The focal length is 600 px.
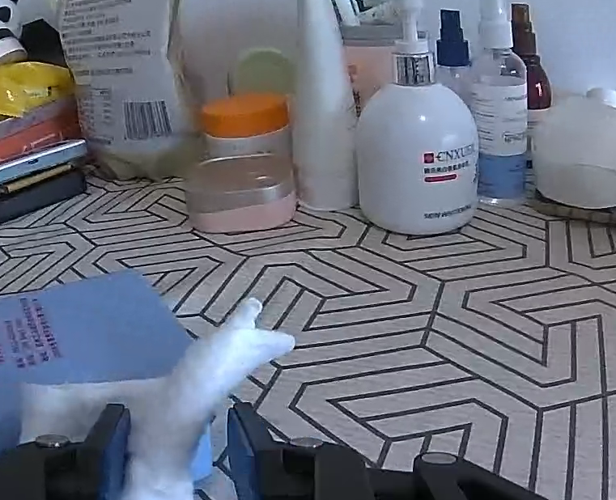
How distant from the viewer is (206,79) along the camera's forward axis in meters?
0.554

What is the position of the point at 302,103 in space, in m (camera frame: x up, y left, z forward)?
(0.092, 0.002, 0.378)

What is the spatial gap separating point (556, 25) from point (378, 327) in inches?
12.44

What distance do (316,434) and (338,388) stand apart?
2.8 cm

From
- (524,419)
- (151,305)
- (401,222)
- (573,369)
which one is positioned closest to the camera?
(151,305)

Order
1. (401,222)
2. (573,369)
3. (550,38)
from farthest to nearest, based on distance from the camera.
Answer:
(550,38) → (401,222) → (573,369)

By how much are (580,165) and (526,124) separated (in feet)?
0.170

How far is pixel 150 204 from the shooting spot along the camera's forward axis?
1.455 feet

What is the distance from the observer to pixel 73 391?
135 millimetres

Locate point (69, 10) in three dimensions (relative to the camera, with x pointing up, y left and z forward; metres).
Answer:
(0.211, 0.196, 0.463)

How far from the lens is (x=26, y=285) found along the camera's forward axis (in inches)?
13.50

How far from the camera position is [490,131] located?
0.369 meters

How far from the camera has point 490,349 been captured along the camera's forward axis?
0.853ft

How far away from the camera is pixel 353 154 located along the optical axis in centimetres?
39.0

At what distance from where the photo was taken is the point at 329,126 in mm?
377

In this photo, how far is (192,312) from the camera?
0.997 feet

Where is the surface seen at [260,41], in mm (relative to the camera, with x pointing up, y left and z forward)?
(189, 38, 528)

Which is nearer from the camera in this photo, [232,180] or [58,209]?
[232,180]

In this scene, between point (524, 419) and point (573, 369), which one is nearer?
point (524, 419)

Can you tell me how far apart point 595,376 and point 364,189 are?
0.187 meters

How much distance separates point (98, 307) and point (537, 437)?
0.544 ft

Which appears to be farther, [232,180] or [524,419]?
[232,180]

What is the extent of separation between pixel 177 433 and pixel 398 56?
27.6 cm
